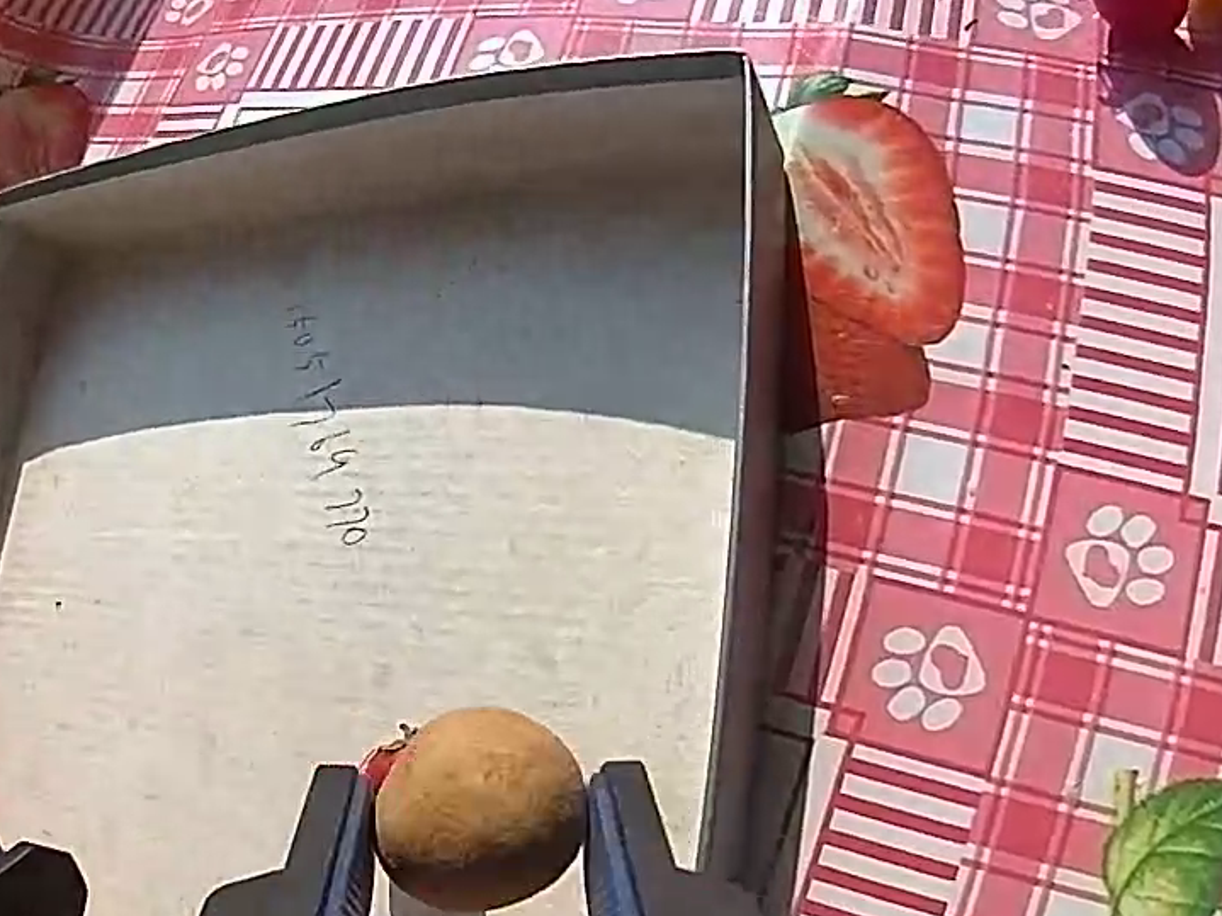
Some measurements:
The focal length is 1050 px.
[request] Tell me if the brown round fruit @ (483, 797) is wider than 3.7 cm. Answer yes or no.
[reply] no
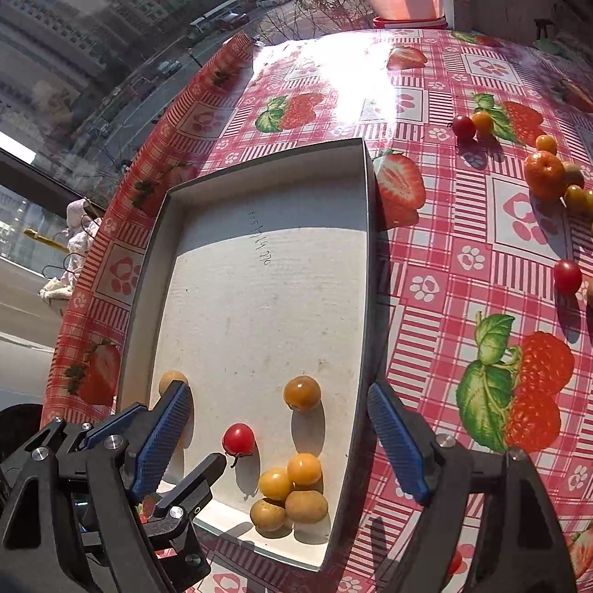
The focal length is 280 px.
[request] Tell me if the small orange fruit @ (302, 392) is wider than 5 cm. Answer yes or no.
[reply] no
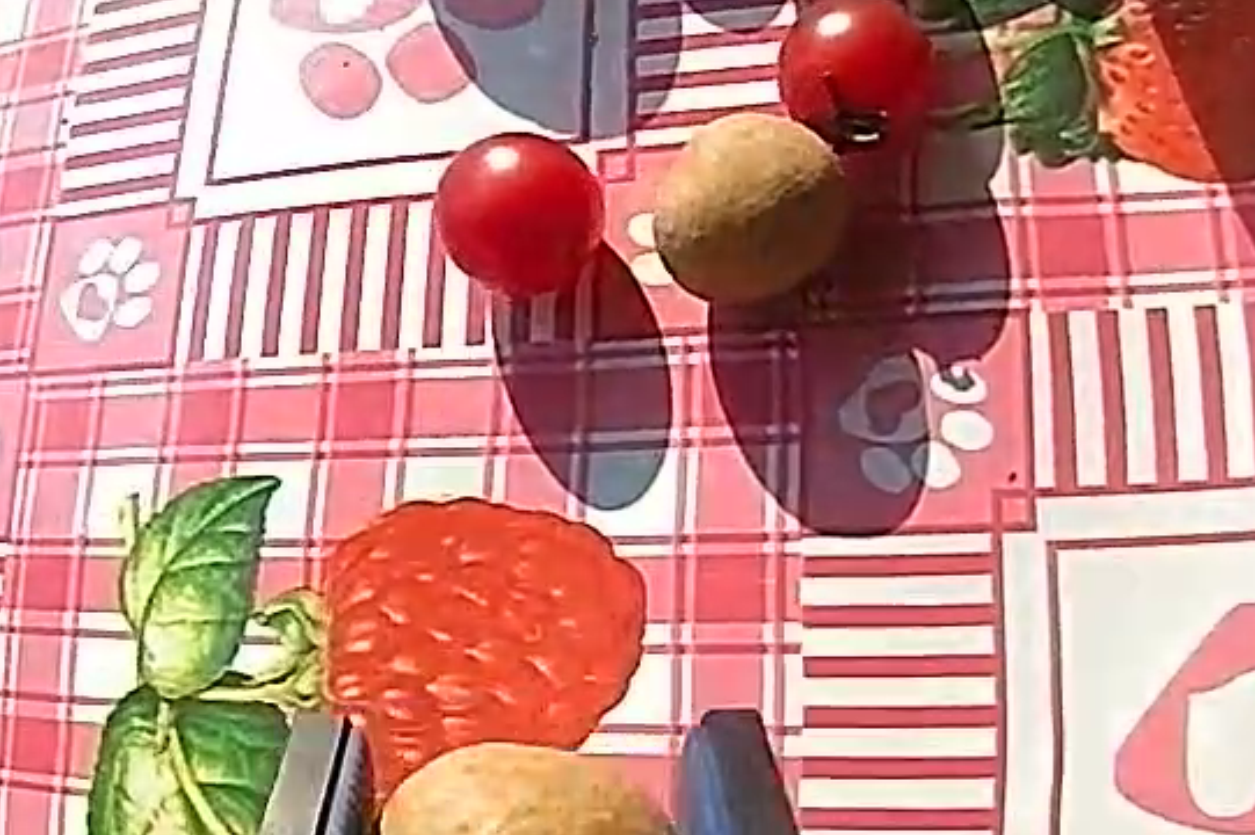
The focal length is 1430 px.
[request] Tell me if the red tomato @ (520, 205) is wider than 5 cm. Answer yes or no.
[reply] no
